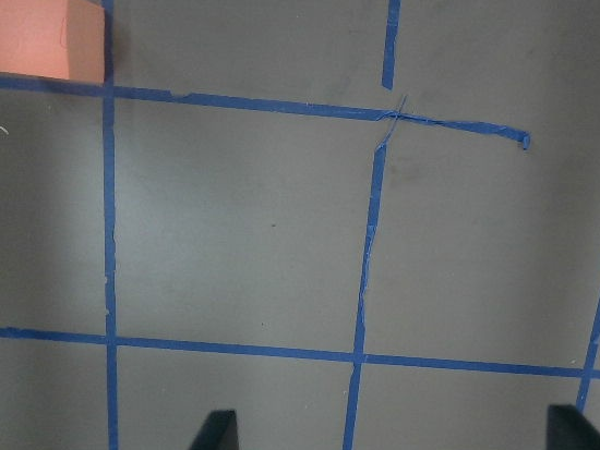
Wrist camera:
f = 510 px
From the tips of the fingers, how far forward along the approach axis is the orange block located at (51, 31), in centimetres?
Roughly 23.5 centimetres.

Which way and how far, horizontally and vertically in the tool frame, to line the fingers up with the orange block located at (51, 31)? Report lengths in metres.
0.238 metres left, 0.189 metres up.

